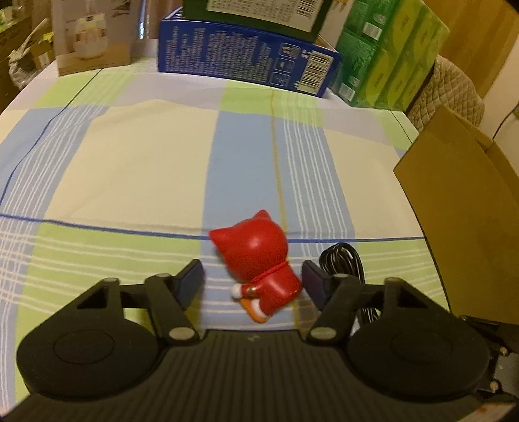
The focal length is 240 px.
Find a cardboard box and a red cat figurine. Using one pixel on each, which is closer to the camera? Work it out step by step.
Cardboard box: at (460, 185), depth ≈ 19.4 cm
Red cat figurine: at (253, 248), depth ≈ 13.9 cm
Compare the depths: 13.9 < 19.4
Closer: red cat figurine
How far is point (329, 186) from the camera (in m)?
0.25
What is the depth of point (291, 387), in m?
0.04
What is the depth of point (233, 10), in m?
0.25
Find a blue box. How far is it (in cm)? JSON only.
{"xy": [193, 47], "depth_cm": 28.7}
